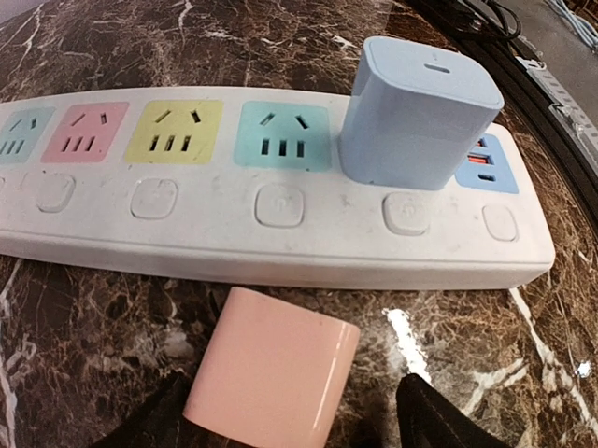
1. What's the depth to the point at (454, 132)?
8.2 cm
2. camera-to-point at (415, 335) minus camera-to-point at (478, 107)?
4.0 cm
3. What's the range from the camera to the point at (562, 319)?
11.8 cm
4. Tell me the distance from the viewpoint to the point at (433, 297).
12.0 cm
